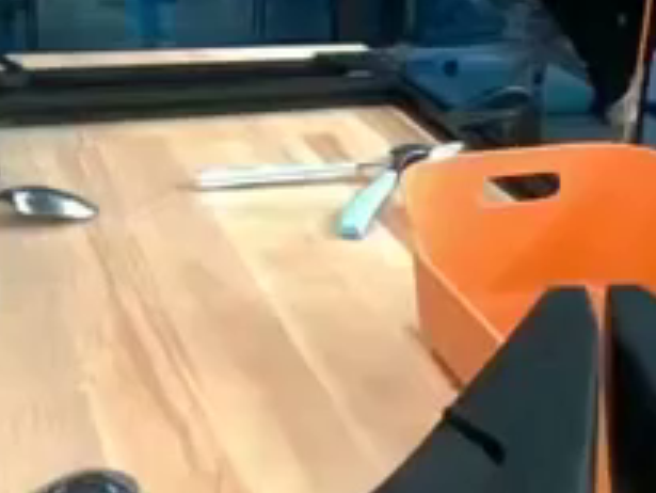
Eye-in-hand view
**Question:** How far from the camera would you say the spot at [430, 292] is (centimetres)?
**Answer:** 45 cm

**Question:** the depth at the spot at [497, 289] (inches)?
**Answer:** 20 in

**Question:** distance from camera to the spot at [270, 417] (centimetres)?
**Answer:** 44 cm

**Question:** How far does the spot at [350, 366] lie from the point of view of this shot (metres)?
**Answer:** 0.47 m

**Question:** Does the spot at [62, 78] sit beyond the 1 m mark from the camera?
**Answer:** No

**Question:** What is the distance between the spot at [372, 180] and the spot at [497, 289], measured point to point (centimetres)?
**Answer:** 18 cm

